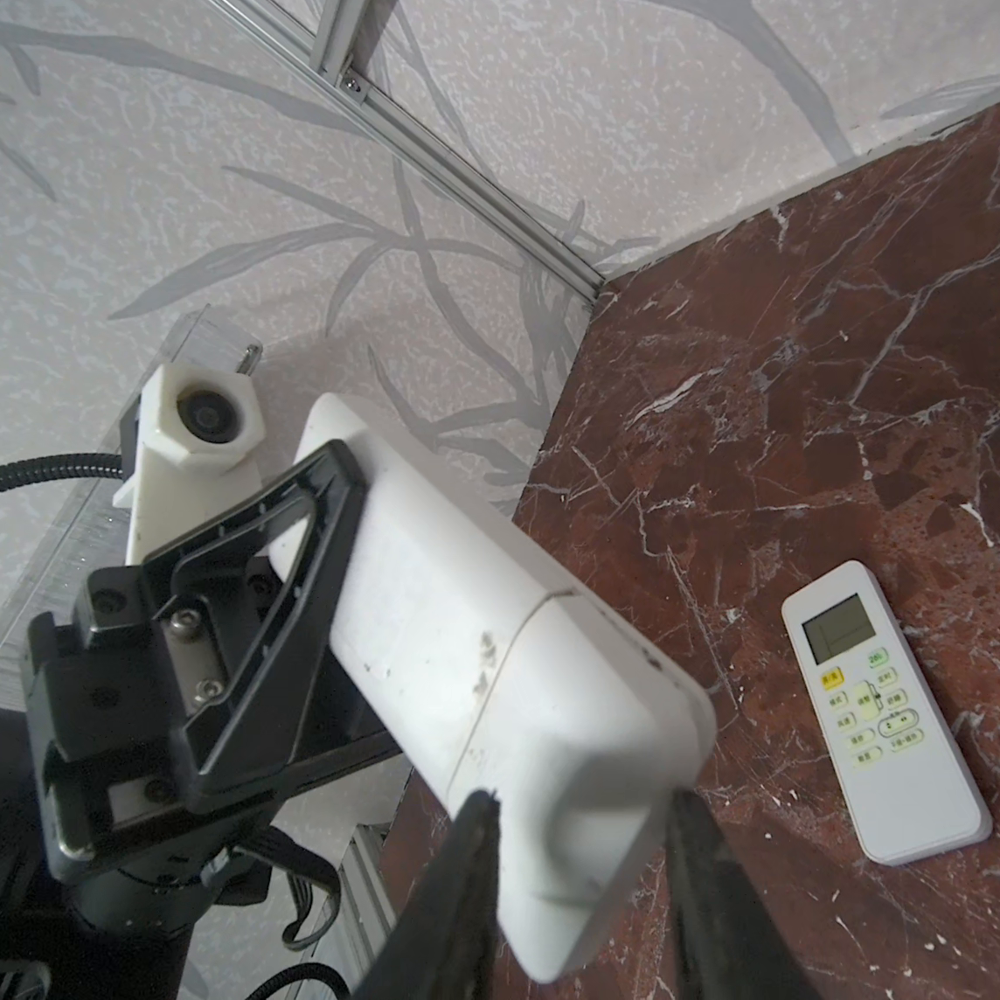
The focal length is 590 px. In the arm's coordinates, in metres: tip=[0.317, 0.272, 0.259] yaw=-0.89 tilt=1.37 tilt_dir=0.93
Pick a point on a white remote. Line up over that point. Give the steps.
White remote: pixel (907, 787)
Spot straight below the gripper: (590, 824)
Offset right in the picture: about -0.037 m (measured in the arm's xy plane; from this camera angle, the point appears right of the landing spot)
Offset up in the picture: about 0.064 m
Picture right, in the arm's axes = (cos(yaw), sin(yaw)) = (cos(-0.89), sin(-0.89)) = (0.629, -0.777)
Picture up, in the arm's axes = (-sin(yaw), cos(yaw)) = (0.777, 0.629)
Move = offset right * picture right + offset up * picture up = -0.037 * (0.629, -0.777) + 0.064 * (0.777, 0.629) = (0.026, 0.069) m
Target = tip + move = (0.317, 0.272) + (0.026, 0.069) = (0.343, 0.341) m
Distance to move = sqrt(0.026^2 + 0.069^2) = 0.074 m
Lined up before the move (within 0.02 m)? 0.074 >= 0.02, so no
